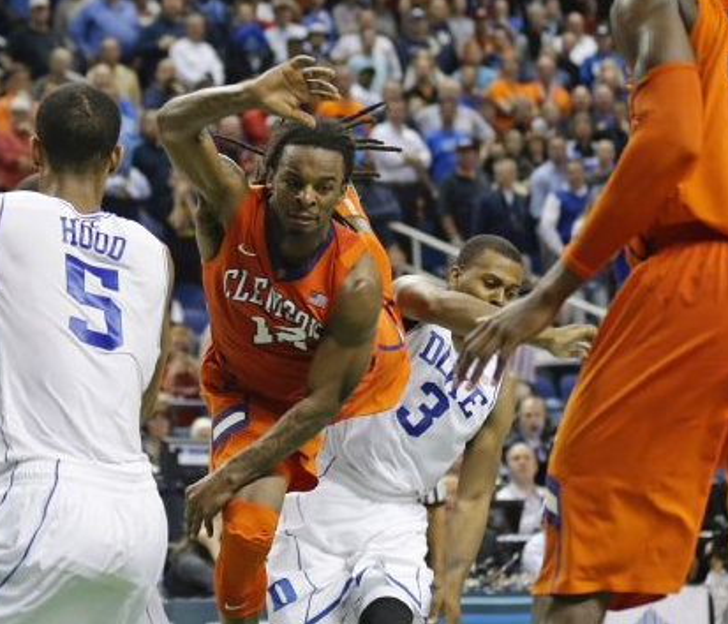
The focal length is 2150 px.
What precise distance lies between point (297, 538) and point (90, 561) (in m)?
2.58

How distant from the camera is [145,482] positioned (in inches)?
207

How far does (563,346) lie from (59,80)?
11875mm

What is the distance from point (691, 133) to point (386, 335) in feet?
9.31

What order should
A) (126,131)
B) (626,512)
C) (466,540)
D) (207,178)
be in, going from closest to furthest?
1. (626,512)
2. (207,178)
3. (466,540)
4. (126,131)

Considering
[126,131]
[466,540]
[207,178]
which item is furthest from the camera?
[126,131]

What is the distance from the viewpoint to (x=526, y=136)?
22.4 meters

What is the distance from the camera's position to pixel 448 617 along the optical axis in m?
8.07

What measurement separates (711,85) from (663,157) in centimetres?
26

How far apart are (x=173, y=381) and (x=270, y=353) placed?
9.47 meters

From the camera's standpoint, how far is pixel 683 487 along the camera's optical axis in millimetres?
4662

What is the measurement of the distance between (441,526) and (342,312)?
3.58 metres

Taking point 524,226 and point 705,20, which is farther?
point 524,226

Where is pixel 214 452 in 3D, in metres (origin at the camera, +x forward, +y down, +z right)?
(6.72, 0.44, -0.47)

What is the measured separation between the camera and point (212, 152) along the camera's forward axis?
653 cm

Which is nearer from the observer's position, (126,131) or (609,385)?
(609,385)

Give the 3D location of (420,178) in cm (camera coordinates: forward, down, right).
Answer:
(2055, -127, 54)

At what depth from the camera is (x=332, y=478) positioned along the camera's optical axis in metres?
7.72

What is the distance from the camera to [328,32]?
2282cm

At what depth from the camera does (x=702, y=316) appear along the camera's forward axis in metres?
4.69

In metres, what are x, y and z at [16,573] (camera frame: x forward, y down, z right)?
(4.96, 0.61, -0.80)

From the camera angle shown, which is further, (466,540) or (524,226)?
(524,226)

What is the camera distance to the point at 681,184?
4.74 metres
